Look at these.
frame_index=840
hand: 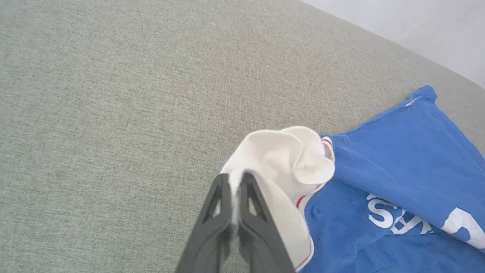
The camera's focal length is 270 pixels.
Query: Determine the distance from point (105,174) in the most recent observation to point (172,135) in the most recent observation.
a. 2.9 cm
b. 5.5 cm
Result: b
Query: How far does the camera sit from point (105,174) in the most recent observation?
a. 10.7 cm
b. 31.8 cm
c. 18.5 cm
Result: c
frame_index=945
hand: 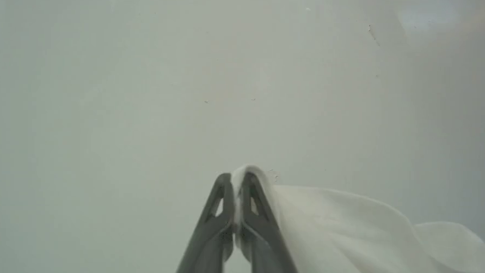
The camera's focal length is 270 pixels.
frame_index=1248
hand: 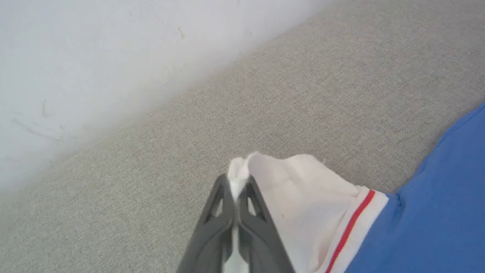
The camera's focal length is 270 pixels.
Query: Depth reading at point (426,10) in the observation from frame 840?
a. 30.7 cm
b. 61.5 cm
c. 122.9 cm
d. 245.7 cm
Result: b
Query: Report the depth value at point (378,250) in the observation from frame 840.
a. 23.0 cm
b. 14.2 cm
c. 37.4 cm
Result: a
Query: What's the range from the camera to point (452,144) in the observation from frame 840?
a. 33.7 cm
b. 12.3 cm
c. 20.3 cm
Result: a
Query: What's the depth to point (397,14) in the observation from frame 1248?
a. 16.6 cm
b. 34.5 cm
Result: b
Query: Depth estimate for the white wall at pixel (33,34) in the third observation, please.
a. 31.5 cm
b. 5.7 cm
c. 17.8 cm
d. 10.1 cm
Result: a
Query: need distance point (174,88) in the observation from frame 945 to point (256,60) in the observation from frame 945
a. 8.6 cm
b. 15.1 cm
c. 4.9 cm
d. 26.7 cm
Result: b
